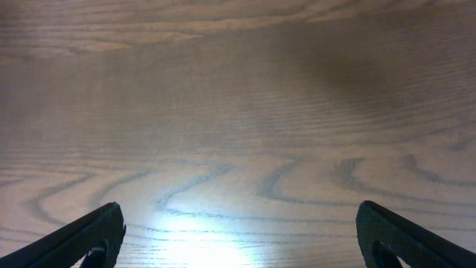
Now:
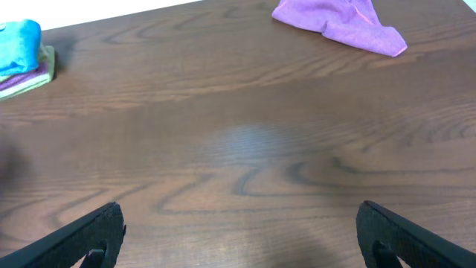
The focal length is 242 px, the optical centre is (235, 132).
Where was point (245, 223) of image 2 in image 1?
[273, 235]
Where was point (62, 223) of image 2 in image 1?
[48, 213]
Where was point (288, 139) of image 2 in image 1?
[343, 120]
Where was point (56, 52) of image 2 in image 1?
out of view
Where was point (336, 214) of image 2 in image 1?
hidden
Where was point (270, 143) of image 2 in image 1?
[315, 124]
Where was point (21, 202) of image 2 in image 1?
out of view
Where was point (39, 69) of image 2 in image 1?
out of view
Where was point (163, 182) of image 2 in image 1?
[165, 170]
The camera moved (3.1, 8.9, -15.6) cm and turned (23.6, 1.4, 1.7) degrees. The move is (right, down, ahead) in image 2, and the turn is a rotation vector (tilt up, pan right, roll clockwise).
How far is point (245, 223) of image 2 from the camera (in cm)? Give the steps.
Match in image 1: (273, 235)
Lens distortion: small
With the camera's turn undone = (273, 235) rotated by (-23.6, -1.4, -1.7) degrees = (285, 386)
Parallax in y = 386 − 223 = 163 px
Pixels from centre = 386 − 132 = 254 px
Depth = (focal length × move down − pixels from centre × move ahead) ÷ parallax = (242 × 8.9 − 254 × (-15.6)) ÷ 163 = (2153.8 − (-3962.4)) ÷ 163 = 6116.2 ÷ 163 = 37.5 cm
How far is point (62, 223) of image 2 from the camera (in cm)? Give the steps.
Match in image 1: (48, 213)
Lens distortion: small
With the camera's turn undone = (48, 213) rotated by (-23.6, -1.4, -1.7) degrees = (-13, 363)
Parallax in y = 363 − 223 = 140 px
Pixels from centre = 363 − 132 = 231 px
Depth = (focal length × move down − pixels from centre × move ahead) ÷ parallax = (242 × 8.9 − 231 × (-15.6)) ÷ 140 = (2153.8 − (-3603.6)) ÷ 140 = 5757.4 ÷ 140 = 41.1 cm
